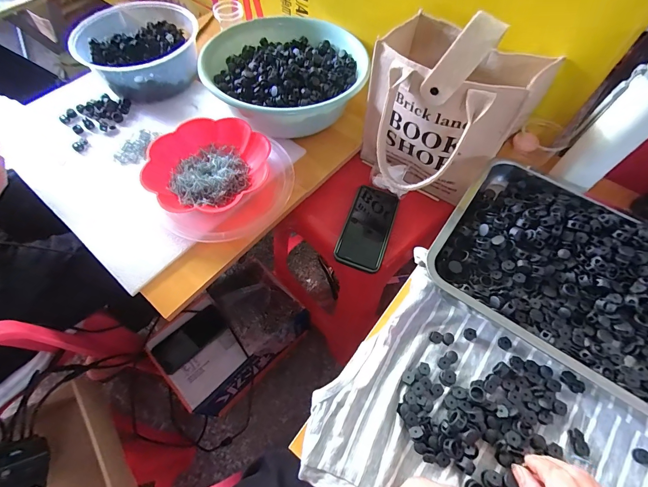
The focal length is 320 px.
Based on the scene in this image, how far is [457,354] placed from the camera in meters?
0.379

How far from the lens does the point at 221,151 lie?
55.8 cm

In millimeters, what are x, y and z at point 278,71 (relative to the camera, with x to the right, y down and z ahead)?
(-81, -297, 563)

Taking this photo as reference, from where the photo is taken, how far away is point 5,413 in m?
0.520

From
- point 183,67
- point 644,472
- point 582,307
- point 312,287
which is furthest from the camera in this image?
point 312,287

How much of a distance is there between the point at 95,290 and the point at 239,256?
314 mm

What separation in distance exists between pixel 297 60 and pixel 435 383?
0.573 meters

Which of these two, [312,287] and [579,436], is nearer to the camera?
[579,436]

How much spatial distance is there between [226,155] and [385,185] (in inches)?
11.21

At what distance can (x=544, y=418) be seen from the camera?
1.113 ft

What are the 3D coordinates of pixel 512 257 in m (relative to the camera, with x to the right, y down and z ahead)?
(0.242, 0.019, 0.416)

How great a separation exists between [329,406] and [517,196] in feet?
1.266

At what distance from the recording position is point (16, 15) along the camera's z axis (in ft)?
3.281

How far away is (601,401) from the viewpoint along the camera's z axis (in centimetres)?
35.4

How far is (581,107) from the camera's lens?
48.9 centimetres

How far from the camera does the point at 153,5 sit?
2.175ft

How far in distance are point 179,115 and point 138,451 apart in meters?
0.702

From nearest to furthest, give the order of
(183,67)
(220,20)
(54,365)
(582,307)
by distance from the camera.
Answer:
(582,307) → (54,365) → (183,67) → (220,20)

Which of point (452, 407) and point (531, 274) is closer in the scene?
point (452, 407)

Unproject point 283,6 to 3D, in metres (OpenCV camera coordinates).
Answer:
(-0.088, -0.516, 0.710)

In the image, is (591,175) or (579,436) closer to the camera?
(579,436)

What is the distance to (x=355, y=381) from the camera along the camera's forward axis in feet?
1.176

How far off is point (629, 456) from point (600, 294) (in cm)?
17.6
